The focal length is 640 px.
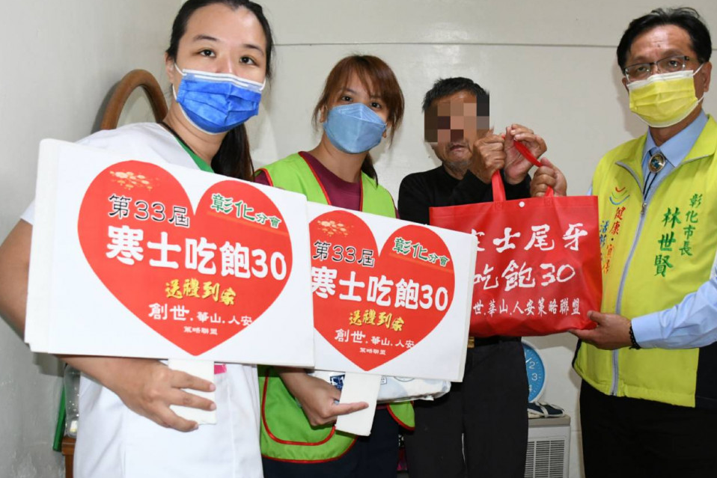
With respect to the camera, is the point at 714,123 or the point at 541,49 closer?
the point at 714,123

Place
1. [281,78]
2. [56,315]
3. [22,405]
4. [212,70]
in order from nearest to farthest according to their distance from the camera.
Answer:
[56,315]
[212,70]
[22,405]
[281,78]

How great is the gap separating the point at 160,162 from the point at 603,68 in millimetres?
2920

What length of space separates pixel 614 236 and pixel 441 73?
1706 mm

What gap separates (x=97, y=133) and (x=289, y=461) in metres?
0.85

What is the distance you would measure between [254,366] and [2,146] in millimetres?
771

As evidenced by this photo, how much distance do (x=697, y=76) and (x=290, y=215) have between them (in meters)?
1.32

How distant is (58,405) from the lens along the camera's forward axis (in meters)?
1.83

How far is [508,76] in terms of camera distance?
3.34 meters

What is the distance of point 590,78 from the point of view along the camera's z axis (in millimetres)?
3338

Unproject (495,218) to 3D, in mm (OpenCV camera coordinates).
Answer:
(366, -56, 1703)

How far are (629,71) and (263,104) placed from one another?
1867 millimetres

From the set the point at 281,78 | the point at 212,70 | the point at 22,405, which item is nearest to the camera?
the point at 212,70

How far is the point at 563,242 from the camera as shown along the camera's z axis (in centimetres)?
167

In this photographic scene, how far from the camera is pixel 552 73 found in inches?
131

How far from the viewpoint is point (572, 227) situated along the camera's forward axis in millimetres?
1675

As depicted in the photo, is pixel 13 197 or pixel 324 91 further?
pixel 324 91

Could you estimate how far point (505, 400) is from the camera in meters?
1.89

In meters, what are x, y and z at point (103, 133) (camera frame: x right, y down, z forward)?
(-0.45, -0.18, 1.12)

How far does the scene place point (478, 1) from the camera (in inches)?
131

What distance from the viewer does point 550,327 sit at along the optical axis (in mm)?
1700

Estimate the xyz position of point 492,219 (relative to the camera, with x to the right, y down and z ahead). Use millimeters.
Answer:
(360, -52, 1704)

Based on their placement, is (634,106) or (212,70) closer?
(212,70)
